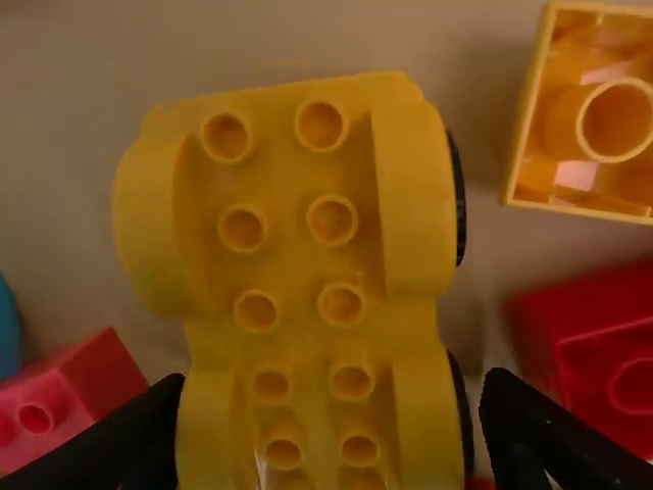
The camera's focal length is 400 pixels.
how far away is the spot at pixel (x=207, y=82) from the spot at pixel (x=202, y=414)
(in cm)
7cm
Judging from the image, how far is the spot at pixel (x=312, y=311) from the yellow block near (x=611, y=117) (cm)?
6cm
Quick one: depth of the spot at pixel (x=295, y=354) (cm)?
7cm
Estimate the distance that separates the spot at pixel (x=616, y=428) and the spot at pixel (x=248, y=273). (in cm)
8cm
